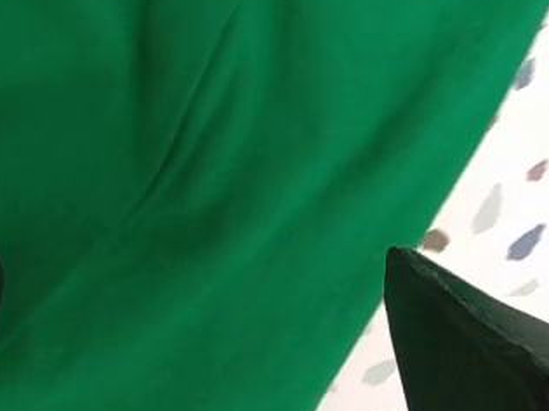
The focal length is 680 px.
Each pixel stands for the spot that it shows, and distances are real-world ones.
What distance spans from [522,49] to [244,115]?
10.8 cm

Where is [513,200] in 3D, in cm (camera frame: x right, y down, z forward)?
(9.0, -0.2, 26.4)

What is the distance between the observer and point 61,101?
6.46 inches

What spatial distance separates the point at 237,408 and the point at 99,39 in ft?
0.44

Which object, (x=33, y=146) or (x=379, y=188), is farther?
(x=379, y=188)

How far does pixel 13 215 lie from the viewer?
0.571ft

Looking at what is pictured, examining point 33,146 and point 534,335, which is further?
point 33,146

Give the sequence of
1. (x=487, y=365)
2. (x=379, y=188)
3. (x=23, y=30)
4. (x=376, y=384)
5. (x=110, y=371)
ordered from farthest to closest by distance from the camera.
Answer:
1. (x=376, y=384)
2. (x=379, y=188)
3. (x=110, y=371)
4. (x=23, y=30)
5. (x=487, y=365)

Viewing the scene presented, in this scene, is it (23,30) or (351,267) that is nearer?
(23,30)

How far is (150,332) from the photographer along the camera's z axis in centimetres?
20.6

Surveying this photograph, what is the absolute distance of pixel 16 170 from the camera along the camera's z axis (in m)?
0.17

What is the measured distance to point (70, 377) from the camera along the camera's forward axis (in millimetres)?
199

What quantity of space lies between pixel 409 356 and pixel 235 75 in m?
0.09

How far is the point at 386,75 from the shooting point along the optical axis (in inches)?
8.13

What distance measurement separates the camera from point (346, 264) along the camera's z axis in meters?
0.23

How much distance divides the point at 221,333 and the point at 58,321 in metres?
0.05

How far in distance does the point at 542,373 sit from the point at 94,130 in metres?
0.12

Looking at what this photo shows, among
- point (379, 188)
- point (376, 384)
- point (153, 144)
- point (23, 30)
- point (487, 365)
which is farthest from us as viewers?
point (376, 384)

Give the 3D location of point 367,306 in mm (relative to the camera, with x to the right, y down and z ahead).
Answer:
(32, 35, 243)

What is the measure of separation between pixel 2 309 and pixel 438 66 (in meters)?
0.15

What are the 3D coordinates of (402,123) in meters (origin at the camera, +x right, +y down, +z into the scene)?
(0.040, -0.026, 0.217)

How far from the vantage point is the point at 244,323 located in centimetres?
22.1

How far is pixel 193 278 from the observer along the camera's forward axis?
205 mm
